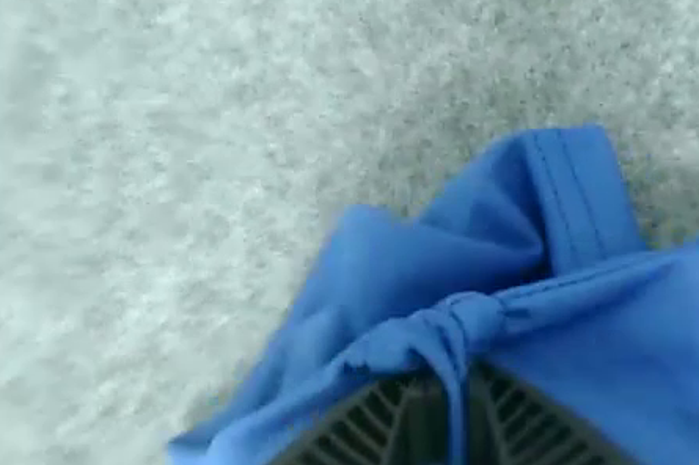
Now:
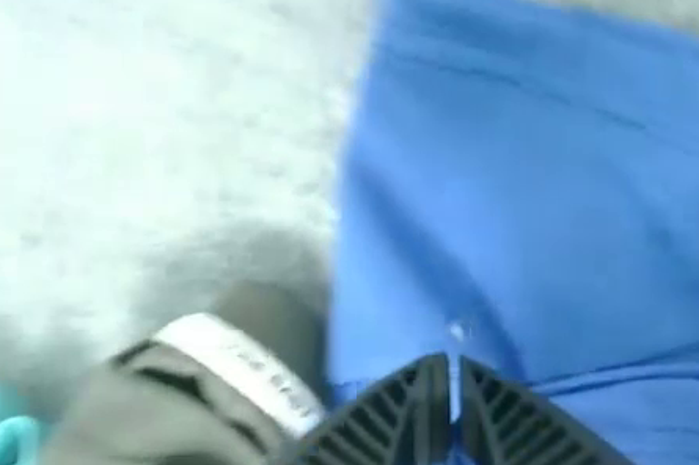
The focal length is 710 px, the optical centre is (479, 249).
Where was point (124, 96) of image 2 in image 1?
out of view
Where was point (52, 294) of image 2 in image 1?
out of view
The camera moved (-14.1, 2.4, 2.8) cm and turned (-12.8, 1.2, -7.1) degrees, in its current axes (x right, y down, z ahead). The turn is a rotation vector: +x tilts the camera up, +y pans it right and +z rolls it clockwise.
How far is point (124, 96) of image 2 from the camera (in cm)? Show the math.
Same point in image 1: out of view, so can't triangulate
Estimated depth: about 18.7 cm
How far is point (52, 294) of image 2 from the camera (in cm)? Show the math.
Same point in image 1: out of view, so can't triangulate
Estimated depth: about 20.4 cm
